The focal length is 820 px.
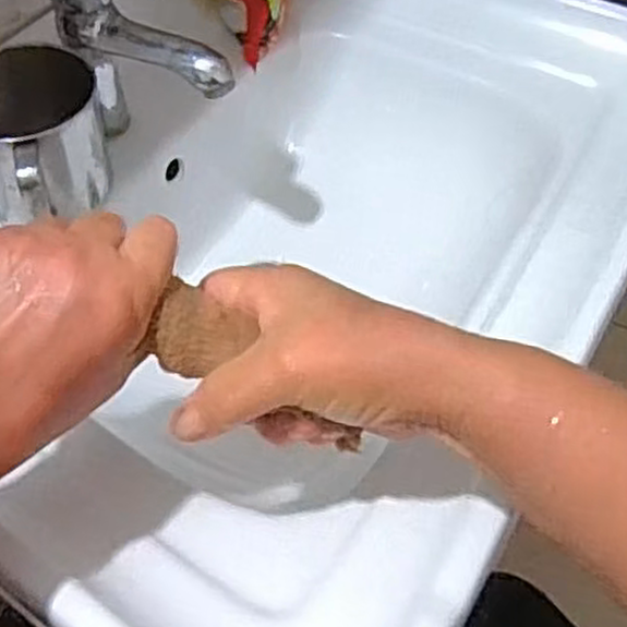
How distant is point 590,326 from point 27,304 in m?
0.321

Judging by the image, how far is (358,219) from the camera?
72.8cm

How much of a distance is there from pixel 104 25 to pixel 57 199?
0.129 meters

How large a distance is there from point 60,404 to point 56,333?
0.032 meters

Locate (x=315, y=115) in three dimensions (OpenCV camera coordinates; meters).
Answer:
(0.001, -0.184, 0.737)

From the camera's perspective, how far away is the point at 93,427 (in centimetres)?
50.3

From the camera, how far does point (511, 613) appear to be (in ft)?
2.073

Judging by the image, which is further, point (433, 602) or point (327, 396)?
point (433, 602)

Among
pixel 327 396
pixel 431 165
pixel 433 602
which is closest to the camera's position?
pixel 327 396

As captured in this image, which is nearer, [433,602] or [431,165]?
[433,602]

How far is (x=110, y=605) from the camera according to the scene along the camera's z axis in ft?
1.349

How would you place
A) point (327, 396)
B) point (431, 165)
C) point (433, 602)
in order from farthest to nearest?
point (431, 165), point (433, 602), point (327, 396)

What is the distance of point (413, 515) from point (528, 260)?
0.202 meters

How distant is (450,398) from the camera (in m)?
0.355

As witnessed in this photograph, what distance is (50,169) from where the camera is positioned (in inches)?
21.60

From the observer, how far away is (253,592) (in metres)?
0.437

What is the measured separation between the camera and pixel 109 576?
1.389 ft

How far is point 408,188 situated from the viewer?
28.28 inches

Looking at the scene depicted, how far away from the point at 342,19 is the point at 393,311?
1.471 feet

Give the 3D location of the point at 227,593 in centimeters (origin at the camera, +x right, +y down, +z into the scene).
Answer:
(-4.5, 13.8, 43.4)

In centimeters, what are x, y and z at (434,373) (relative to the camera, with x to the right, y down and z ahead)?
(5.0, 2.3, 35.4)

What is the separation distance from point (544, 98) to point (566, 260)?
188mm
